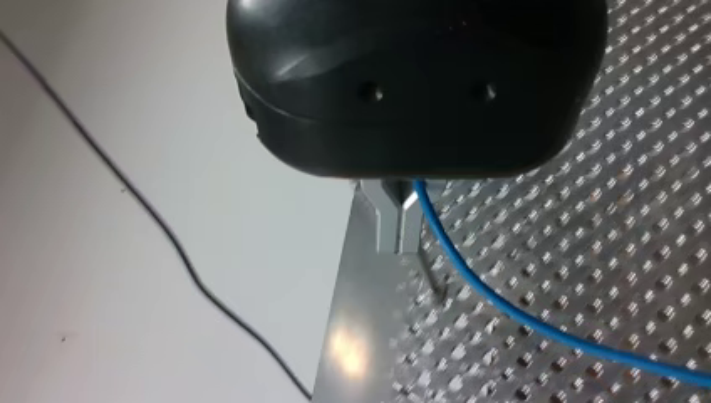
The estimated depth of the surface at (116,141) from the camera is 51.5 cm.
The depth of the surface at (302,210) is 41.9 cm.
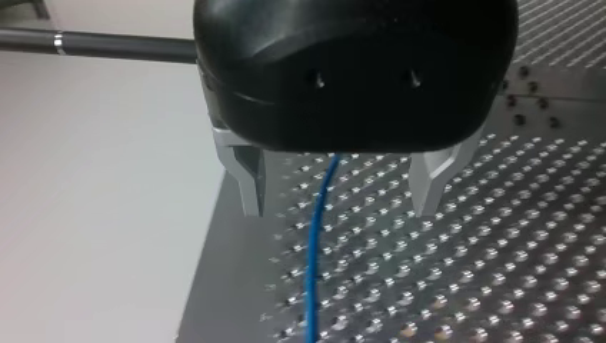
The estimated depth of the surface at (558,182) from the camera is 34.6 cm.
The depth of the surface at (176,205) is 33.8 cm.
